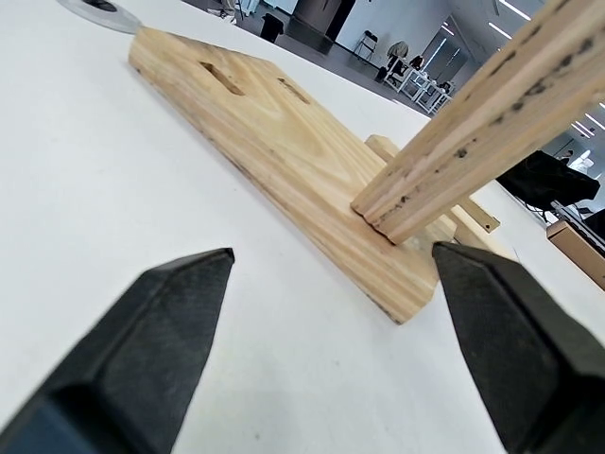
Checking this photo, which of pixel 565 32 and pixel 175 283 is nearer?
pixel 175 283

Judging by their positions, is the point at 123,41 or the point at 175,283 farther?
the point at 123,41

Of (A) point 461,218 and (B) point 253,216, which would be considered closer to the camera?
(B) point 253,216

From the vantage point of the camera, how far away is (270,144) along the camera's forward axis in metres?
0.179

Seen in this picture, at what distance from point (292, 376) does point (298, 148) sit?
145mm

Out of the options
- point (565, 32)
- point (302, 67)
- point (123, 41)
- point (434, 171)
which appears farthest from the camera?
point (302, 67)

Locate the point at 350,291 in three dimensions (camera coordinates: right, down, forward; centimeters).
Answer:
(1.9, 2.9, 16.8)

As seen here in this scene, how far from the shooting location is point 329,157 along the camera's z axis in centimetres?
21.7

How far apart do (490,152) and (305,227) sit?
104mm

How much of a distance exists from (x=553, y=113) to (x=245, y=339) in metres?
0.156

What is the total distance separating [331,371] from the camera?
0.124 meters

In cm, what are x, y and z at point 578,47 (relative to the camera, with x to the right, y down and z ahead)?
(9.8, -7.3, 10.5)

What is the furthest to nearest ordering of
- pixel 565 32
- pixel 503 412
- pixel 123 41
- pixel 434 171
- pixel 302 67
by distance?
pixel 302 67, pixel 123 41, pixel 434 171, pixel 565 32, pixel 503 412

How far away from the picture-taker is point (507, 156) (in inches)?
5.27

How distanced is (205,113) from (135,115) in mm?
41

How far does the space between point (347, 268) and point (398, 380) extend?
6.6cm

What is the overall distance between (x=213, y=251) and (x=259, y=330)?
48 mm

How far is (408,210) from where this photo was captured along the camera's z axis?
166 millimetres

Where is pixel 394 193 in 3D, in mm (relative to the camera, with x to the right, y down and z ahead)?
(44, -28, 167)

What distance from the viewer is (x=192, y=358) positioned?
0.239ft

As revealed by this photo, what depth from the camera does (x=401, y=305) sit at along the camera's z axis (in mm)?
167

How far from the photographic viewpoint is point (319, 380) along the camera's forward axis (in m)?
0.118

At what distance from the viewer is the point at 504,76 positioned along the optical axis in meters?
0.122
